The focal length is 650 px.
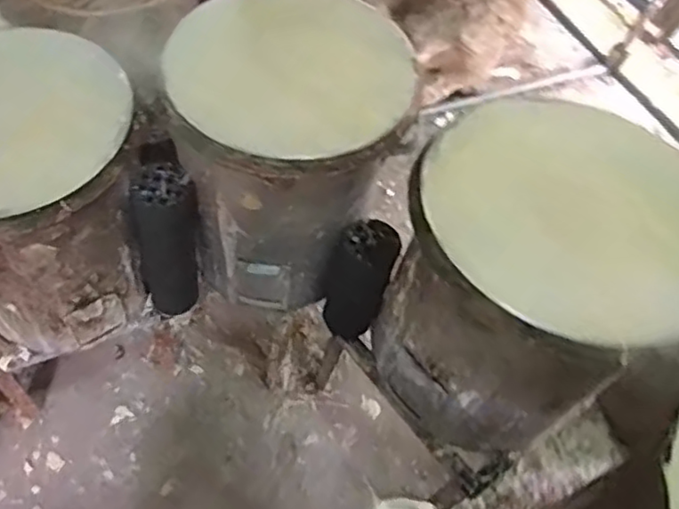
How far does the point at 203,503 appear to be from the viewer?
144.3 centimetres

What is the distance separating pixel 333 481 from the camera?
1481mm

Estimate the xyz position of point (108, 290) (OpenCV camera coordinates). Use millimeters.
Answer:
(-419, 67, 1127)

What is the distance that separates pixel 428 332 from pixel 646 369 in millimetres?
758

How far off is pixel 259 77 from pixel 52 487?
3.425 ft

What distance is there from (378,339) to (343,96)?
1.567 ft

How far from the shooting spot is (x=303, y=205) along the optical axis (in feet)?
3.300

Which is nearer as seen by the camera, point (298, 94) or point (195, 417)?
point (298, 94)

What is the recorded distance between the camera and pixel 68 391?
1.527 metres

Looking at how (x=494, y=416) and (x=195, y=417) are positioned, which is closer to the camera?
(x=494, y=416)

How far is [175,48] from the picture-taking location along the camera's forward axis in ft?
3.324

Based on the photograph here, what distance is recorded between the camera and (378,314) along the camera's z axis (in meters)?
1.270

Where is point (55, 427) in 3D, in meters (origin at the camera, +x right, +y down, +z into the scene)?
(-0.677, 0.416, 1.482)

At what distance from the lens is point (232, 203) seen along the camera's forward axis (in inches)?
41.57

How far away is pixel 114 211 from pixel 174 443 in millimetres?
699

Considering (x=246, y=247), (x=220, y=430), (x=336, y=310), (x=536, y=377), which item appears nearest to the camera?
(x=536, y=377)

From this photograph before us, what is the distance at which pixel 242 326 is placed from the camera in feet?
5.409

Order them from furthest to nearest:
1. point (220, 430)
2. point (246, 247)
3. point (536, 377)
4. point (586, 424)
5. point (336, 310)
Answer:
point (586, 424)
point (220, 430)
point (336, 310)
point (246, 247)
point (536, 377)

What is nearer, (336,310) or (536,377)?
(536,377)

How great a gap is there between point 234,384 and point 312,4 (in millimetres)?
937

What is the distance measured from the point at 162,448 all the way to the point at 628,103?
1876mm

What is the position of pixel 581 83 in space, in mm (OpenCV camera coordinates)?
(808, -593, 2383)

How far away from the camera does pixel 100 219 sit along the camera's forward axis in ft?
3.224
